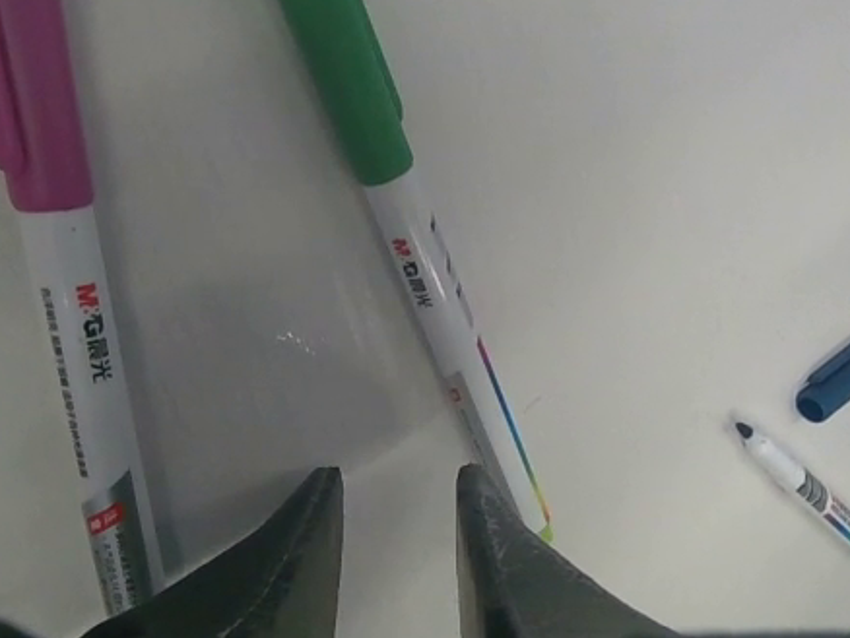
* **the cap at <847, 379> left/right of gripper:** right
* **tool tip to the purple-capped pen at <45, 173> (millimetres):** 82
